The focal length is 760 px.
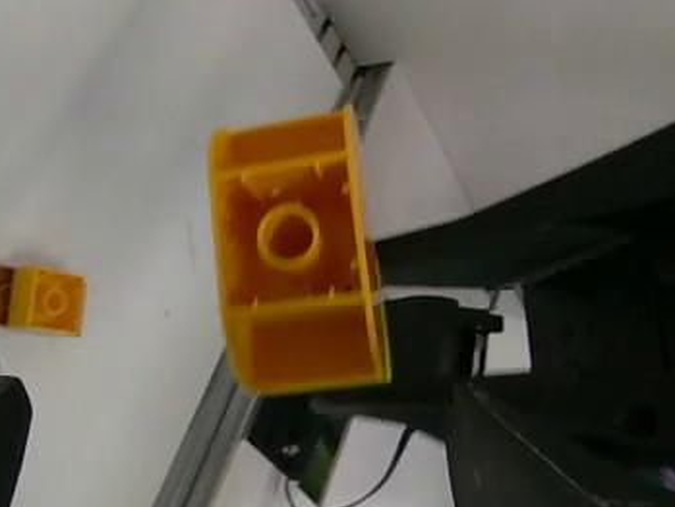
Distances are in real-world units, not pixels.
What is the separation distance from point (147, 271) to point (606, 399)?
0.343m

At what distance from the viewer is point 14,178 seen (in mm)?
392

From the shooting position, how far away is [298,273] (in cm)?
16.1

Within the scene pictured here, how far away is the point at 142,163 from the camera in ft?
1.548

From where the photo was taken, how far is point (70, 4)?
0.429 meters

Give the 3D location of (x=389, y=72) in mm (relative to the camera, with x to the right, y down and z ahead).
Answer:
(47, -167, 729)

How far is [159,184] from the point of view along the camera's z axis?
48.4cm

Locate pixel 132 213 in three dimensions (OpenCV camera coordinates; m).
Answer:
(-0.127, -0.024, 0.463)

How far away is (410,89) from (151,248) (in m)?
0.369

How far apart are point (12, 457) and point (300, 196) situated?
0.079m

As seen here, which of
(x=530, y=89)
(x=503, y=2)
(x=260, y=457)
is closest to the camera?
(x=260, y=457)

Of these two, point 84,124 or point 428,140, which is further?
point 428,140

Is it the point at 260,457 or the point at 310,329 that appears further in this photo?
the point at 260,457

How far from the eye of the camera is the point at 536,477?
98mm

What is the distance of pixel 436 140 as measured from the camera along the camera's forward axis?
2.627 feet

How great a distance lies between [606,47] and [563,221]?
0.510 meters

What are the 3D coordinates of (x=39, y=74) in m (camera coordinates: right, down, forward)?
(-0.164, -0.098, 0.410)

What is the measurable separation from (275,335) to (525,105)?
24.09 inches

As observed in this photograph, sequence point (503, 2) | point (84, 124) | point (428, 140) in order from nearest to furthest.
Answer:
point (84, 124)
point (503, 2)
point (428, 140)

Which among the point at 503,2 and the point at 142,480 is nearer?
the point at 142,480

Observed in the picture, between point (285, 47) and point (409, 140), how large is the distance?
189 mm

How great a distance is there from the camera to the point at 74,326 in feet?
1.265

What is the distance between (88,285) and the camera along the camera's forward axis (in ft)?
1.413
